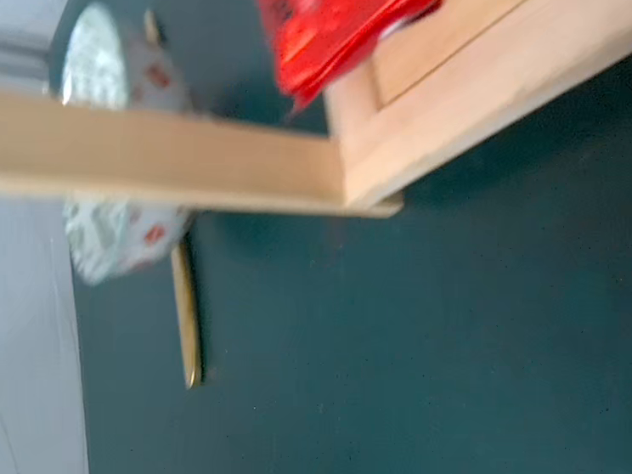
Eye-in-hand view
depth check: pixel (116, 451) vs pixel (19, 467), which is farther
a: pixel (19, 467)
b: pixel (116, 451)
a

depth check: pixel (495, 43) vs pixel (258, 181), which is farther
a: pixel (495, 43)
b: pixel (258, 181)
b

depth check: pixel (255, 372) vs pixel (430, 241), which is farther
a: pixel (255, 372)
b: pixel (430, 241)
a

